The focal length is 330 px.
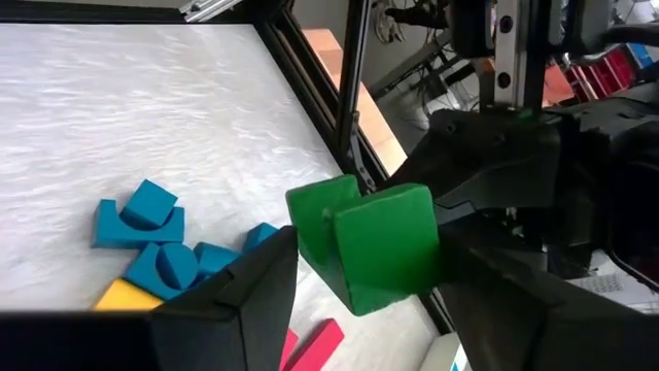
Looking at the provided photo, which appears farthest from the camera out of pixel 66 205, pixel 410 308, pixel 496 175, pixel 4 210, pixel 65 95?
pixel 410 308

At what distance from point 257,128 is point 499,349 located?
0.374 m

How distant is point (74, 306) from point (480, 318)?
10.43 inches

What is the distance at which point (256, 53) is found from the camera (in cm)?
46.1

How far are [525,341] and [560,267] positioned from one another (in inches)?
4.24

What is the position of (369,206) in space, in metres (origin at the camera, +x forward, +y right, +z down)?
(0.090, 0.011, 0.006)

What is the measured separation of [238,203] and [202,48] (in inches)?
7.91

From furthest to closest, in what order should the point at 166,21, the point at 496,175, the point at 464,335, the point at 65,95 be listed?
1. the point at 166,21
2. the point at 65,95
3. the point at 496,175
4. the point at 464,335

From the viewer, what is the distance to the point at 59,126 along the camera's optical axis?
26.7 cm

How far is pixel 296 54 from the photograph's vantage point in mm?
489

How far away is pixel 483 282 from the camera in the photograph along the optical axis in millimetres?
76

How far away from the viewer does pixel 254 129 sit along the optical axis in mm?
404

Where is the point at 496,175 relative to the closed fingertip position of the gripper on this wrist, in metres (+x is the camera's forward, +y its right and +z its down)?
(0.023, 0.056, -0.022)

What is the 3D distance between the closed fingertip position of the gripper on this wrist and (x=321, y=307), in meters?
0.276

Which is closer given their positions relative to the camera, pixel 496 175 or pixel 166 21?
pixel 496 175

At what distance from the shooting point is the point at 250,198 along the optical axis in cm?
35.8

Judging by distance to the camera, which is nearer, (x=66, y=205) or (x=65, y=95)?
(x=66, y=205)

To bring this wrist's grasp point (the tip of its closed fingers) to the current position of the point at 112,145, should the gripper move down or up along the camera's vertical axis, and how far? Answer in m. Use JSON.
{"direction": "up", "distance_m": 0.053}

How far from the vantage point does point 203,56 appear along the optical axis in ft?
1.305

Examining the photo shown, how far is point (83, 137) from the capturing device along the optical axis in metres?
0.276

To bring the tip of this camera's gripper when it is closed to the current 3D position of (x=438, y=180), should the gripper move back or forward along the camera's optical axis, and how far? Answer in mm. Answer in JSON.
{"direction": "forward", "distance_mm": 31}

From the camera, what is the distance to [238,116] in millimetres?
395

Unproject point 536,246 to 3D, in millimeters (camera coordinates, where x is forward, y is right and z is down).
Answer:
(148, 93, 27)

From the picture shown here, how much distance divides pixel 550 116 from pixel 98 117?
0.333 m

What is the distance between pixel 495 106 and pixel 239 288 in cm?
14.0

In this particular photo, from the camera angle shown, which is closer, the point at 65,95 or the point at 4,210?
the point at 4,210

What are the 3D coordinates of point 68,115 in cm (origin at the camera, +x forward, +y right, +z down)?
(27.5, -21.7, -5.8)
